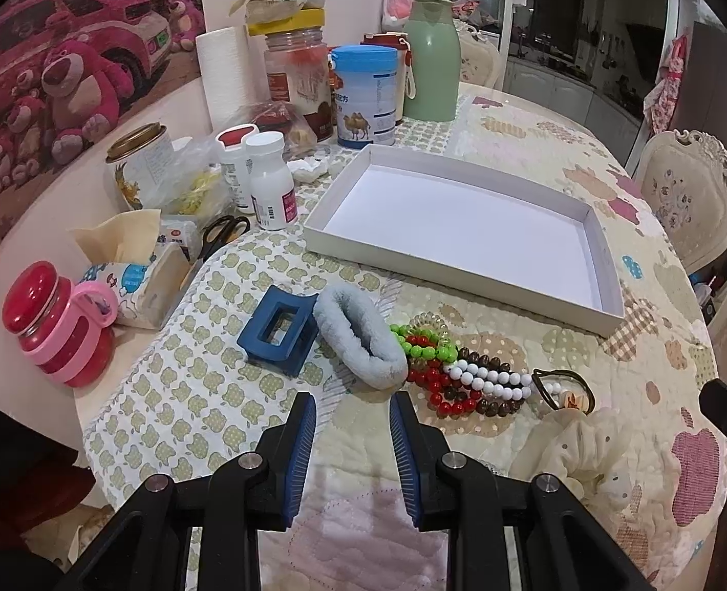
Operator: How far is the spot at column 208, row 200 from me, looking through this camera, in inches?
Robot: 13.4 in
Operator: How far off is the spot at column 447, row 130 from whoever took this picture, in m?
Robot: 0.541 m
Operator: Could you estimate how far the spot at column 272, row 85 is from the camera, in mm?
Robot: 423 mm
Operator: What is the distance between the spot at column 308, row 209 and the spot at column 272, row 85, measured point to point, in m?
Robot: 0.265 m
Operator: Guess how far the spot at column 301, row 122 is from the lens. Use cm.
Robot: 42.8 cm
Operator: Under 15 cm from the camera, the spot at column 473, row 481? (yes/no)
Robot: yes
